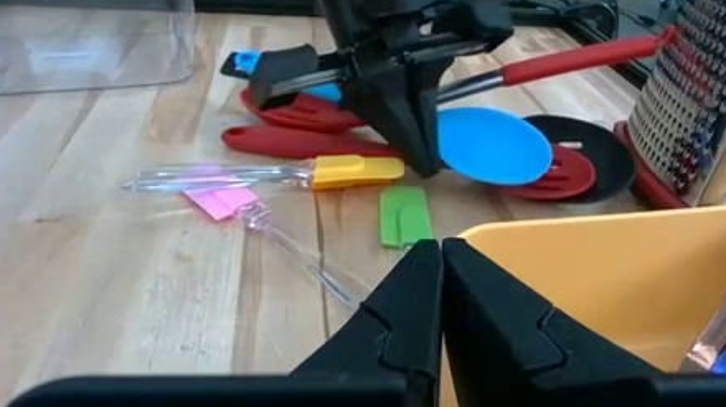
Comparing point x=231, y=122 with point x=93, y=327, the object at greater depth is point x=231, y=122.
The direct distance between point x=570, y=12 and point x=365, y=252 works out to 58.1 centimeters.
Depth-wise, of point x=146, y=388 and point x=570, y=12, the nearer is point x=146, y=388.
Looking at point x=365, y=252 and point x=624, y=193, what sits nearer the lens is point x=365, y=252.
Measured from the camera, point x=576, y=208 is 37.5 centimeters away.
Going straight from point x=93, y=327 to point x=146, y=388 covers 26.4 centimeters.
